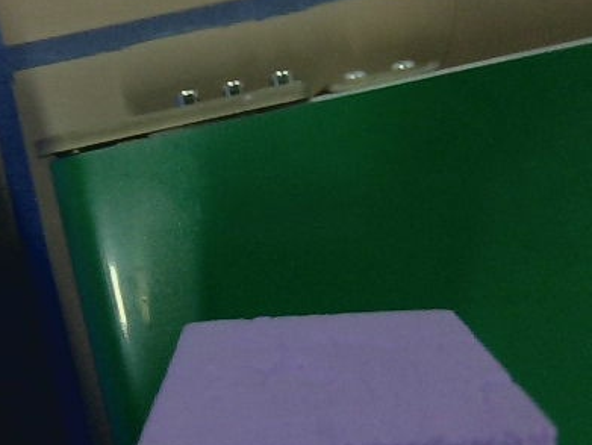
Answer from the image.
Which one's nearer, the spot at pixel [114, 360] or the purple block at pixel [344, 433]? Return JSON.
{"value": "purple block at pixel [344, 433]"}

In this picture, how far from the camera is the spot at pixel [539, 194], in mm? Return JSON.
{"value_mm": 207}

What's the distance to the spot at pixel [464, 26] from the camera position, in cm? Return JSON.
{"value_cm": 26.9}

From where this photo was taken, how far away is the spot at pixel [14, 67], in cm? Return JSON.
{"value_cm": 26.4}

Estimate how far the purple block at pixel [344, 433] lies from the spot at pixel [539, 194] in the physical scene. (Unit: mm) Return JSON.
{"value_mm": 125}

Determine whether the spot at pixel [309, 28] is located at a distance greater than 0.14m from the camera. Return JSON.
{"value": true}

